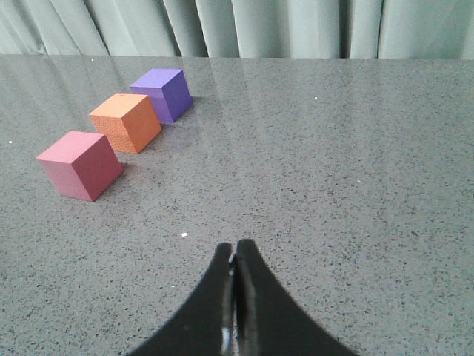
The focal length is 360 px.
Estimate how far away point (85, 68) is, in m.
0.832
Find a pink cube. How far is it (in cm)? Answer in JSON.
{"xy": [81, 165], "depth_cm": 42.0}
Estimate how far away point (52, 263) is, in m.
0.374
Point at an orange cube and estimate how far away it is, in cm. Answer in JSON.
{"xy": [126, 118], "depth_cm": 47.9}
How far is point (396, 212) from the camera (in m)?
0.339
